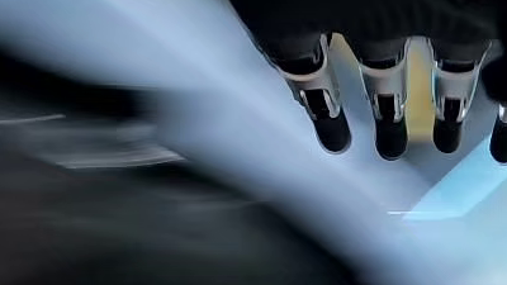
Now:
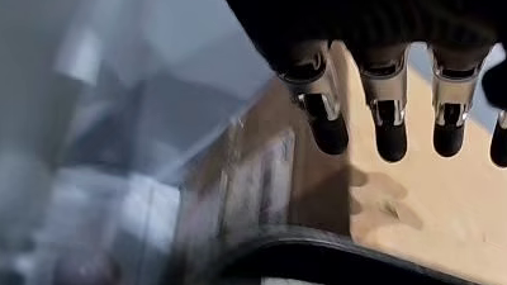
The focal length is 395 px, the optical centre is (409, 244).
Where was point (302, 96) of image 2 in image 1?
on the gripper
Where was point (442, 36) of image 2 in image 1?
on the gripper
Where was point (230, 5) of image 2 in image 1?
on the gripper
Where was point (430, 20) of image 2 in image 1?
on the gripper
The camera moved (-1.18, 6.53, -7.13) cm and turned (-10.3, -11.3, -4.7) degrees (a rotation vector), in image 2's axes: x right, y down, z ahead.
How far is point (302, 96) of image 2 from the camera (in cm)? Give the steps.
In image 1: it moves with the camera, so can't triangulate
Depth ≈ 13.3 cm
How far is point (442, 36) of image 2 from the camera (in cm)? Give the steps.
In image 1: it moves with the camera, so can't triangulate
Depth ≈ 7.3 cm
